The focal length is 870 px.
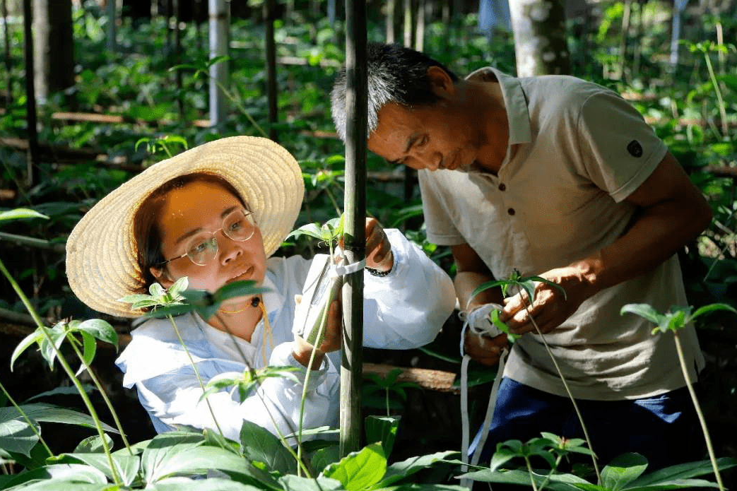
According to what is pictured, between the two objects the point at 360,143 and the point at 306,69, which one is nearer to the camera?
the point at 360,143

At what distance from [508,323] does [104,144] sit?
9.43 ft

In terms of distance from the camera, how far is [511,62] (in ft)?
21.9

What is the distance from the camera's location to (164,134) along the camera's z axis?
3.14m

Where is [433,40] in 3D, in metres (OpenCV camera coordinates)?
(0.77, -2.43, 10.36)

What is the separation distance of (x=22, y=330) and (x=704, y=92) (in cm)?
389

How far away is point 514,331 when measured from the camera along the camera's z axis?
5.40ft

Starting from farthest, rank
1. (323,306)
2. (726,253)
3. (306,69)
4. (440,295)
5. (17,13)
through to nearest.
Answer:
1. (17,13)
2. (306,69)
3. (726,253)
4. (440,295)
5. (323,306)

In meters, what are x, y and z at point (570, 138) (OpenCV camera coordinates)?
(0.41, -0.22, 1.78)

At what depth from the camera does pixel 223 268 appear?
159 centimetres

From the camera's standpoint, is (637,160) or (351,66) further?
(637,160)

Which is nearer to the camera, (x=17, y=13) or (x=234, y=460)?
(x=234, y=460)

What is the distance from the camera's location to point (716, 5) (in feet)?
44.1

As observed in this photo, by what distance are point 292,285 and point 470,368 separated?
581 mm

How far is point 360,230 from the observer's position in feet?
3.69

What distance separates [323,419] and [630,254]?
28.0 inches

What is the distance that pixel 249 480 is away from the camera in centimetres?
106

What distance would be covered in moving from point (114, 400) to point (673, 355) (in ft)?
6.37

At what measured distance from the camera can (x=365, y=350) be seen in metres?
2.68

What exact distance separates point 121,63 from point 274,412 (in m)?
8.27

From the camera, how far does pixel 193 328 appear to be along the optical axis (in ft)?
5.55

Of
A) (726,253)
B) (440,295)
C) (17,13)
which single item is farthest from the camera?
(17,13)

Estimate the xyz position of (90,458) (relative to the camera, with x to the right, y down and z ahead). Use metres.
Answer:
(-0.36, 0.28, 1.14)
